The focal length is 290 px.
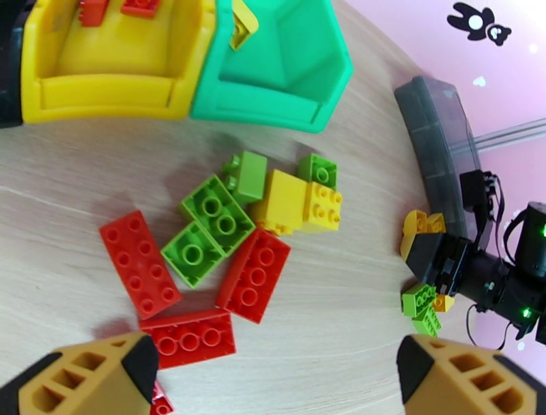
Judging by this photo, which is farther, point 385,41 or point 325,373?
point 385,41

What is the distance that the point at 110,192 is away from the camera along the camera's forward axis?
0.563 feet

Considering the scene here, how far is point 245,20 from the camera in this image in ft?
0.686

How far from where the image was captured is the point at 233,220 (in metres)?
0.198

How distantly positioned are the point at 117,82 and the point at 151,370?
15.5 centimetres

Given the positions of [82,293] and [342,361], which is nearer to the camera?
[82,293]

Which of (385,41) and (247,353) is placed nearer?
(247,353)

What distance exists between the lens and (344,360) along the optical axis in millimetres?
267

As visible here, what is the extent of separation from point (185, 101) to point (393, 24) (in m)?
0.445

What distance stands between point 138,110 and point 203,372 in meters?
0.192

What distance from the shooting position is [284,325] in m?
0.234

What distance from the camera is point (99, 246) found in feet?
0.537

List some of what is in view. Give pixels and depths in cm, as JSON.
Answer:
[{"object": "yellow bin", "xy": [103, 92], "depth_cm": 13.8}, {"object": "green bin", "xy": [293, 74], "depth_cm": 25.4}, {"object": "loose legos", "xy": [232, 232], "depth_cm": 19.6}]

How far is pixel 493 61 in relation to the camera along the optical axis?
0.384 m

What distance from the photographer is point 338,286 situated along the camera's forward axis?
0.895 ft

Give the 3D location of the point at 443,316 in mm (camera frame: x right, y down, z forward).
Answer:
(290, 178, 406)

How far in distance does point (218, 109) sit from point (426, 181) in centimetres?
34.0

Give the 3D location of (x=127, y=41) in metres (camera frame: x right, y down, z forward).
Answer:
(-0.124, -0.143, 0.181)
